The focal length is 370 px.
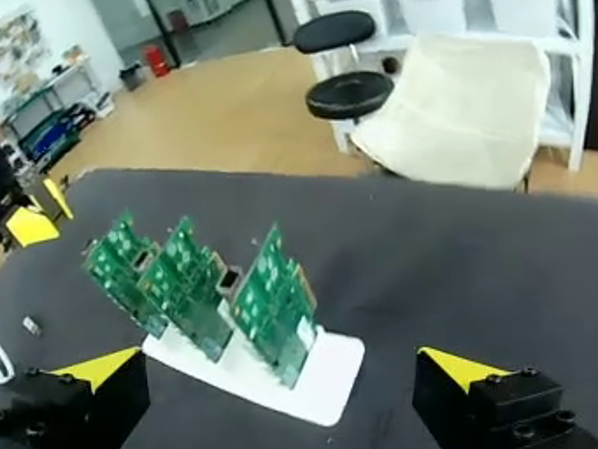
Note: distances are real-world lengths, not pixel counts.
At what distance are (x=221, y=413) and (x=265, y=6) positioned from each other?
3.680 m

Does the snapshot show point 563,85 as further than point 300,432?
Yes

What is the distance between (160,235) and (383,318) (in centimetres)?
34.0

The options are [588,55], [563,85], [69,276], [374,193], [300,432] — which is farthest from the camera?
[563,85]

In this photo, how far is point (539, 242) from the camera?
31.4 cm

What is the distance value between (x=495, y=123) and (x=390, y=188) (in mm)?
803

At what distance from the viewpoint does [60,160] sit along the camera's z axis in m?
3.206

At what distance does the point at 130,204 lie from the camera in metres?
0.600

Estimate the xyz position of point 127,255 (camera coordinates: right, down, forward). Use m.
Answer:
(-0.149, 0.027, 0.296)

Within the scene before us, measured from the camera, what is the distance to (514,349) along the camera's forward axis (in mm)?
254

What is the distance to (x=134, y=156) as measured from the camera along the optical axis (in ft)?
8.427

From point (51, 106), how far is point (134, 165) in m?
1.997

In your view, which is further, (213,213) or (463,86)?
(463,86)

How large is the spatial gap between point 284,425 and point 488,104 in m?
1.108

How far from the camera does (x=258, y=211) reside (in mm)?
481

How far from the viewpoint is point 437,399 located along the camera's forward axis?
92 mm

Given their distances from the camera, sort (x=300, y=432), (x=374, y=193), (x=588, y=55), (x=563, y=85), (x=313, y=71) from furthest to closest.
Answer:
(x=313, y=71) → (x=563, y=85) → (x=588, y=55) → (x=374, y=193) → (x=300, y=432)

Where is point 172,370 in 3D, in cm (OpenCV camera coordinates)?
(-12.8, 14.9, 34.0)

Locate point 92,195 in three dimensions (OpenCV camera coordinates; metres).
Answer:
(-0.425, -0.060, 0.676)

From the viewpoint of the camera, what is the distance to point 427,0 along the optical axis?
3.633 feet

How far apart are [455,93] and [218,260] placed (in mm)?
1100

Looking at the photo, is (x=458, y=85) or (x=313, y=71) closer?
(x=458, y=85)

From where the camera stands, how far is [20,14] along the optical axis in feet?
9.060
